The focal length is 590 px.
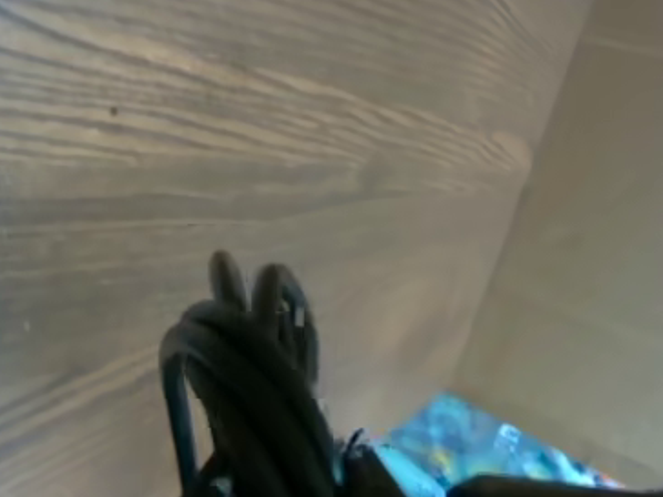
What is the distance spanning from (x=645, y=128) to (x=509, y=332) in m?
0.366

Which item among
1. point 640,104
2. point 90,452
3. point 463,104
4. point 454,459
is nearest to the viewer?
point 90,452

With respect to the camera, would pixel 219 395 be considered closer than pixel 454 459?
Yes

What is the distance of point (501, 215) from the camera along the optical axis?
34.81 inches

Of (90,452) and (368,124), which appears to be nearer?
(90,452)

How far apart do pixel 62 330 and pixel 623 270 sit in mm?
824

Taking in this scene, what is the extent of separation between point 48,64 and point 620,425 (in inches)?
36.93

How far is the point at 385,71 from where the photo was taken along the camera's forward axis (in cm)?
44.5

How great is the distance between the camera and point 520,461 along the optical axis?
99.3cm

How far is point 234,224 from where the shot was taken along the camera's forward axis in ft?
1.174

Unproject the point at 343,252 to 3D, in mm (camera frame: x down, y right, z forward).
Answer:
(3, 9, 495)

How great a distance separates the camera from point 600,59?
873 millimetres

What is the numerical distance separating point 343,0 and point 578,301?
706mm

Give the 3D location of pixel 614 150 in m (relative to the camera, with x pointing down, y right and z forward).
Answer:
(-0.142, 0.409, 0.876)

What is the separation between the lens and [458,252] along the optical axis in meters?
0.766

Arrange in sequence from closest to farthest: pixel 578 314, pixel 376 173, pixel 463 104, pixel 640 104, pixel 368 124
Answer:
1. pixel 368 124
2. pixel 376 173
3. pixel 463 104
4. pixel 640 104
5. pixel 578 314

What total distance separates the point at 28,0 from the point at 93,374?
0.183 meters

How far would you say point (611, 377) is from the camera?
907 mm

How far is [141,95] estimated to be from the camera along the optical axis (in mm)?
266

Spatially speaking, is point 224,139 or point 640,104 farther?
point 640,104

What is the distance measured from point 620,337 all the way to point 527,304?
0.141 meters

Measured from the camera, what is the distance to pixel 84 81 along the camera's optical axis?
0.240 m

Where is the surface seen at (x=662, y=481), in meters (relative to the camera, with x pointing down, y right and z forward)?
(0.346, 0.488, 0.884)
